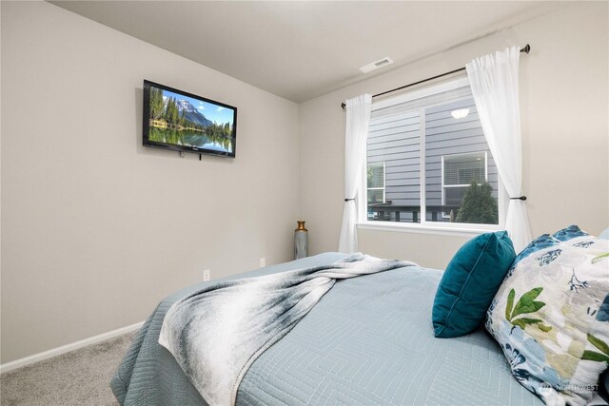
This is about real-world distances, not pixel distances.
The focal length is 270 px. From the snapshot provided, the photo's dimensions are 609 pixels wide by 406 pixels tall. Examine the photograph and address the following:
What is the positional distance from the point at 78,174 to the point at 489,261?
2.78 m

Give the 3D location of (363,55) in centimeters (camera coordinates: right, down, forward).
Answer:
(62, -153, 282)

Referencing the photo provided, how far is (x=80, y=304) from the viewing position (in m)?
2.19

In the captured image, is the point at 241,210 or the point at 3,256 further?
the point at 241,210

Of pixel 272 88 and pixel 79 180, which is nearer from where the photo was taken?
pixel 79 180

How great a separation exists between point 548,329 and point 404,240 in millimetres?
2420

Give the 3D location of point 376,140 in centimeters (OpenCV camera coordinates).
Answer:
(93, -81, 352)

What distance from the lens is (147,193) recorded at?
2.57m

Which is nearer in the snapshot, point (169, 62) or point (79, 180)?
point (79, 180)

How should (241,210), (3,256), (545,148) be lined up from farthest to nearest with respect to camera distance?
(241,210) > (545,148) > (3,256)

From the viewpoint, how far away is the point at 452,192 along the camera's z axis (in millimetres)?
2902

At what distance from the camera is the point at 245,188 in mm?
3420

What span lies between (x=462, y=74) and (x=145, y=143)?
3113 millimetres

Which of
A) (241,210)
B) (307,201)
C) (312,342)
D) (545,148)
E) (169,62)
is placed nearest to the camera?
(312,342)

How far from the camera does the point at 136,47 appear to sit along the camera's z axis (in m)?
2.50

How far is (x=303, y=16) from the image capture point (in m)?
2.23

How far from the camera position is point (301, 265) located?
1.89 metres

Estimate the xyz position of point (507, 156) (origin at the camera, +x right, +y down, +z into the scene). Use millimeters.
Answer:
(1783, -409, 2379)

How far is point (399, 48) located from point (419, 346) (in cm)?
276

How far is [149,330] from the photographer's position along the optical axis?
4.11 feet

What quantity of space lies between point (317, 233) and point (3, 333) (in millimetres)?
3097

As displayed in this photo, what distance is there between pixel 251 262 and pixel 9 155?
2.37 meters

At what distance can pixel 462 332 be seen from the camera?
97cm
